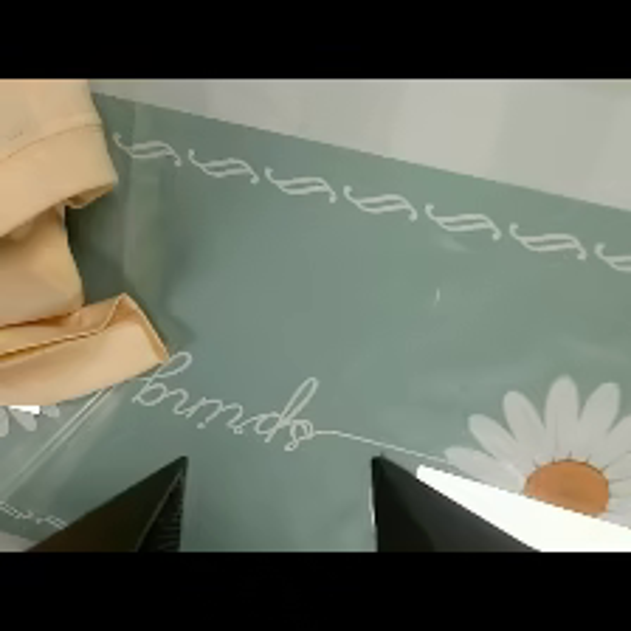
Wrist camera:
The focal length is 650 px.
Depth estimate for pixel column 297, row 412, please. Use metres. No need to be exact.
About 0.33 m
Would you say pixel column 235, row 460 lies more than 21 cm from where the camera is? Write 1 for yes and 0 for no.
1
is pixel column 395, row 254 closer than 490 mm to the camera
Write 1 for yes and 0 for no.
1
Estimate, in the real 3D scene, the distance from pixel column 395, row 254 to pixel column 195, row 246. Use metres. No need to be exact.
About 0.09 m
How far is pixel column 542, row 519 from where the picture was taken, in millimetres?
About 320 mm
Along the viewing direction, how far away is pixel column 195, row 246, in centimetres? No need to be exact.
About 31 cm
